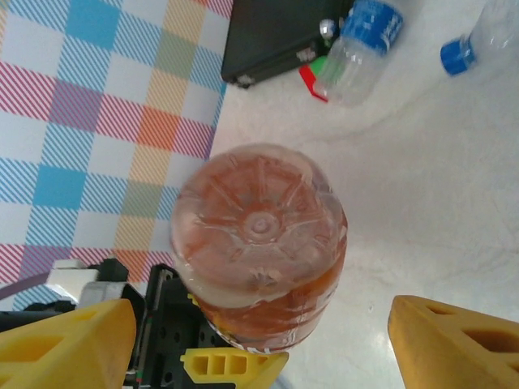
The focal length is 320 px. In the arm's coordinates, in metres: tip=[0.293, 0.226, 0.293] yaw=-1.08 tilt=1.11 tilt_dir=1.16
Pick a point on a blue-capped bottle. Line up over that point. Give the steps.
Blue-capped bottle: pixel (352, 70)
Going straight down, the gripper lands at: (260, 315)
Offset right in the image ≈ -0.105 m, ignoring height (the point only appears right of the landing spot because of the viewpoint)
Offset up in the image ≈ 0.276 m
Image right, in the arm's axes = (cos(yaw), sin(yaw)) = (cos(-1.08), sin(-1.08)) = (0.471, -0.882)
Image up, in the arm's axes = (-sin(yaw), cos(yaw)) = (0.882, 0.471)
Move = offset right × image right + offset up × image up = -0.105 × (0.471, -0.882) + 0.276 × (0.882, 0.471) = (0.194, 0.223) m
Target = tip + move = (0.293, 0.226) + (0.194, 0.223) = (0.487, 0.449) m
Length of the move = √(0.194² + 0.223²) = 0.296 m
Lined up before moving (within 0.02 m)? 0.296 ≥ 0.02, so no
